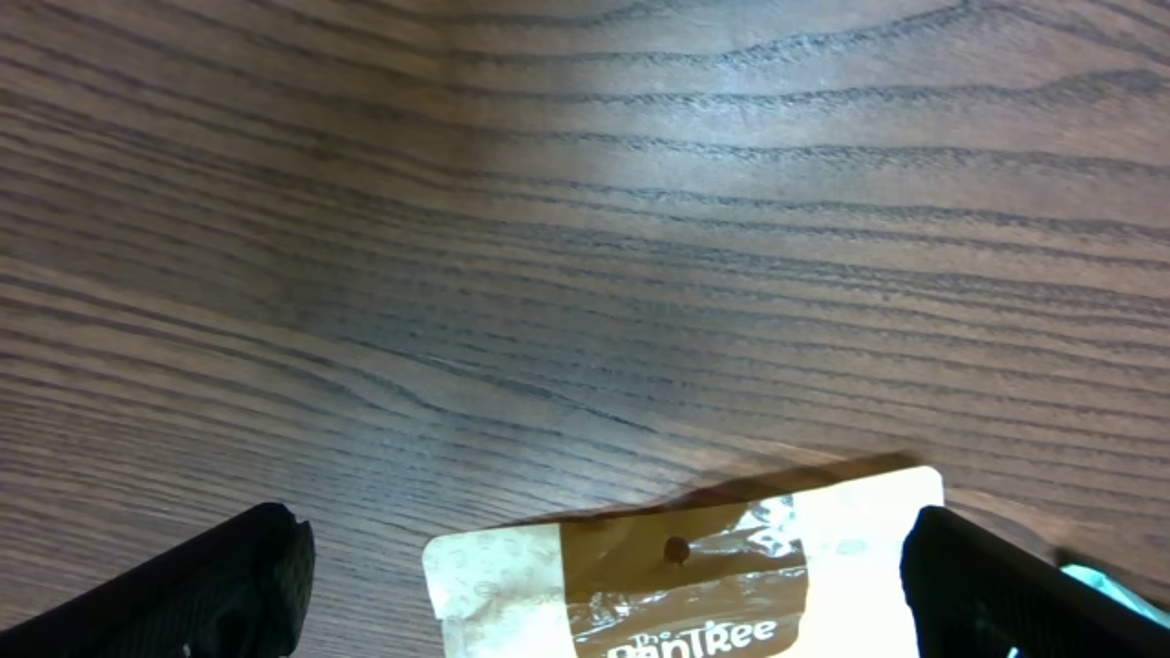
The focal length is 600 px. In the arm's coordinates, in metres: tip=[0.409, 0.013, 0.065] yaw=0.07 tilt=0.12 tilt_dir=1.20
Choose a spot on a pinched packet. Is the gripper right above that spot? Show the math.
Pinched packet: at (757, 578)
Where the gripper would land: (570, 365)
Error right in the picture: about 0.055 m
Error up in the picture: about -0.062 m
Picture right, in the arm's axes = (cos(yaw), sin(yaw)) = (cos(0.07), sin(0.07)) = (0.998, 0.070)
Picture up, in the arm's axes = (-sin(yaw), cos(yaw)) = (-0.070, 0.998)
Move = error right * picture right + error up * picture up = 0.055 * (0.998, 0.070) + (-0.062) * (-0.070, 0.998) = (0.059, -0.058) m
New position = tip + move = (0.409, 0.013) + (0.059, -0.058) = (0.468, -0.045) m
Distance to move = sqrt(0.059^2 + (-0.058)^2) = 0.083 m
Lined up (within 0.02 m)? 0.083 >= 0.02, so no
